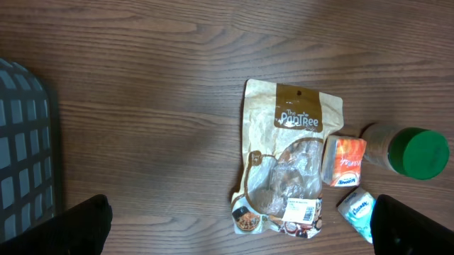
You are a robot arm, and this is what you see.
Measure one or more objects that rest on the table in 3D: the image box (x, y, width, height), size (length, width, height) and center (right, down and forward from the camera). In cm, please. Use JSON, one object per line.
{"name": "jar with green lid", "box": [362, 123, 88, 57], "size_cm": [6.9, 6.2, 8.5], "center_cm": [24.4, 2.9, 32.8]}
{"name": "brown and white food pouch", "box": [231, 79, 112, 159], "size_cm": [21.8, 14.6, 3.3], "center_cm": [8.4, 5.0, 33.9]}
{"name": "orange and white packet", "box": [321, 135, 45, 52], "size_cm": [7.5, 5.6, 3.1], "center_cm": [17.2, 4.9, 35.0]}

